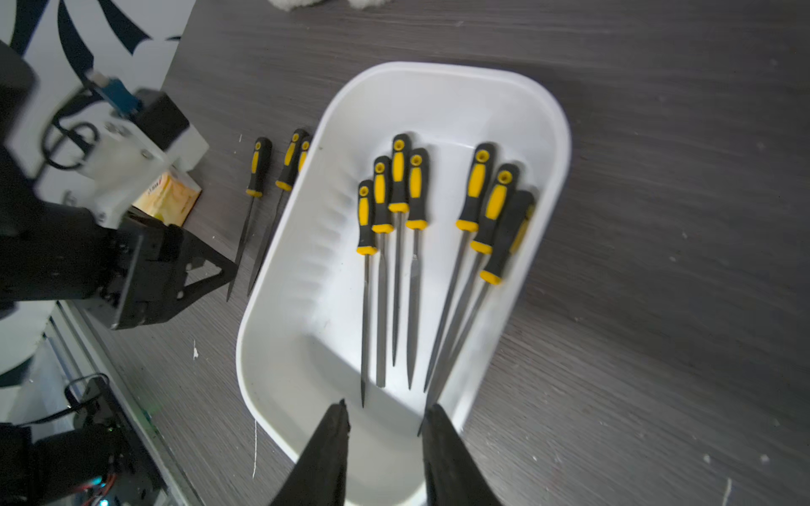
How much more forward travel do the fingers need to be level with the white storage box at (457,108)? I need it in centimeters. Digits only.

15.2

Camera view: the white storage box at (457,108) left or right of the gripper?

right

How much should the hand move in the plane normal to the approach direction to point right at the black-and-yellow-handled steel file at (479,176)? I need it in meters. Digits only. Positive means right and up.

0.062, 0.045

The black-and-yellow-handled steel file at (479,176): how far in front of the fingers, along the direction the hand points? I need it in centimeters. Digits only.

14.1

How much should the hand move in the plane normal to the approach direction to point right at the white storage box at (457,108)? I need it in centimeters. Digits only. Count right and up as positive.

4.4, 8.5

